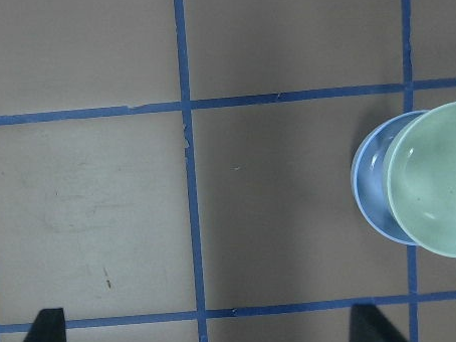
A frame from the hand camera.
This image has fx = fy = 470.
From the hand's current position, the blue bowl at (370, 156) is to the right.
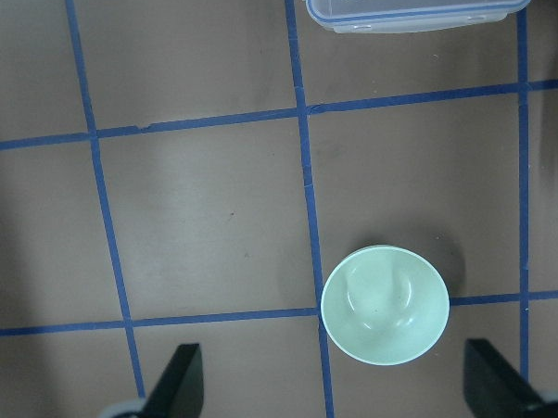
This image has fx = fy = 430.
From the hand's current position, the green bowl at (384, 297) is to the right.
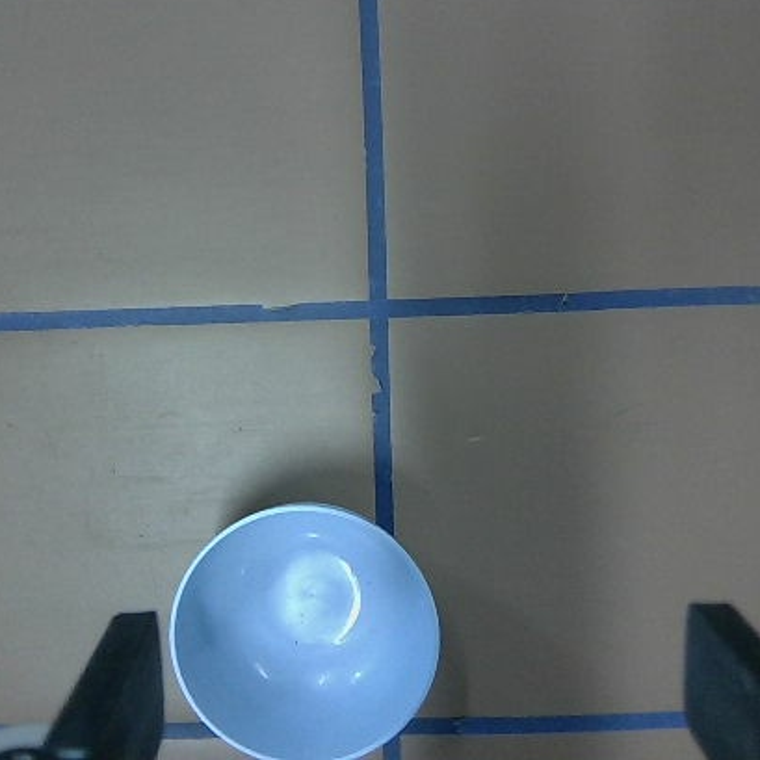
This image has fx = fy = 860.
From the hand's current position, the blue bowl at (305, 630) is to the left.
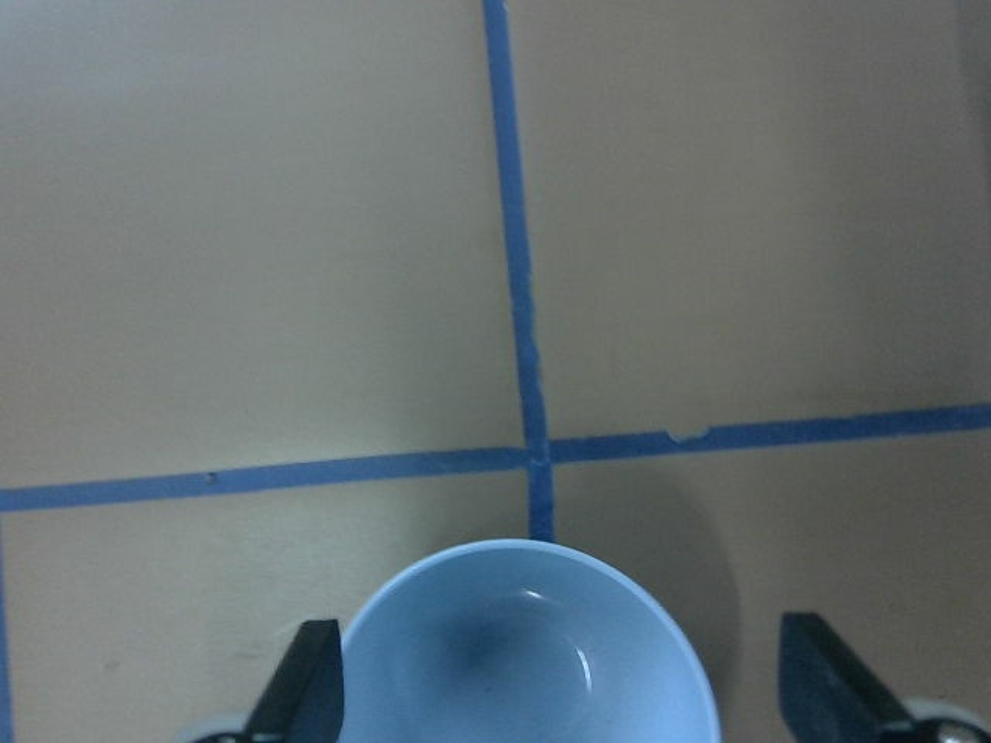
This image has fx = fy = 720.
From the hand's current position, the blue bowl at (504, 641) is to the left.
